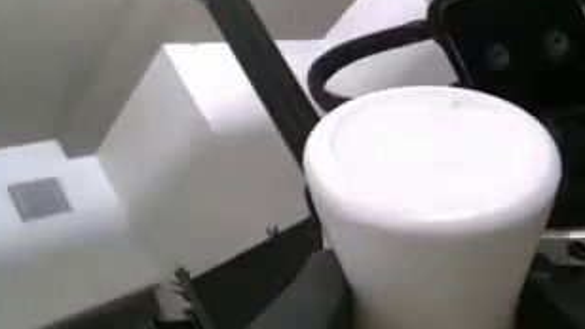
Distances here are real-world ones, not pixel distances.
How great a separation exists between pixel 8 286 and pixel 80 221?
0.53 meters

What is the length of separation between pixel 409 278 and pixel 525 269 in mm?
19

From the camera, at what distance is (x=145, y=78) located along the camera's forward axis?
11.534 feet

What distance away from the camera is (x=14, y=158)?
3.81 metres

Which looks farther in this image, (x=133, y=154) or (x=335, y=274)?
(x=133, y=154)

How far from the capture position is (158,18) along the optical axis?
3275 mm

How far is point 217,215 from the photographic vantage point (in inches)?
126.62

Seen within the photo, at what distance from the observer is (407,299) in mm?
86

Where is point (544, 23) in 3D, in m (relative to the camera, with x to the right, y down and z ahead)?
(0.068, -0.038, 0.159)

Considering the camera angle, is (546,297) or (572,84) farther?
(572,84)

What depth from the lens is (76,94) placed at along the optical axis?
3.53 m

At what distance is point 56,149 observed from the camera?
3961 mm

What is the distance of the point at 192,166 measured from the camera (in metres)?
3.29

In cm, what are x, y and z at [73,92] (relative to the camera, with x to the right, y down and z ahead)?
(-116.0, -38.8, 351.2)

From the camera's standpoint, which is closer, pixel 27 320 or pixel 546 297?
pixel 546 297

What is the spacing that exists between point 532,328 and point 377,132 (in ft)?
0.12

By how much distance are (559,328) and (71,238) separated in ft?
12.65

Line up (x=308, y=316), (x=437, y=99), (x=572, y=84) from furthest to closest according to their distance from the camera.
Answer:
(x=572, y=84) > (x=437, y=99) > (x=308, y=316)

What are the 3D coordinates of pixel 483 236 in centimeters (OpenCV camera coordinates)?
(2.6, 1.0, 7.9)

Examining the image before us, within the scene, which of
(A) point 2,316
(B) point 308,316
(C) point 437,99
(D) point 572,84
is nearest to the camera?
(B) point 308,316

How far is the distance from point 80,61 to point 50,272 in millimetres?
1156

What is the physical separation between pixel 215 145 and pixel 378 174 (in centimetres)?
311.8

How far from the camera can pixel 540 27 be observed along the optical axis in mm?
160
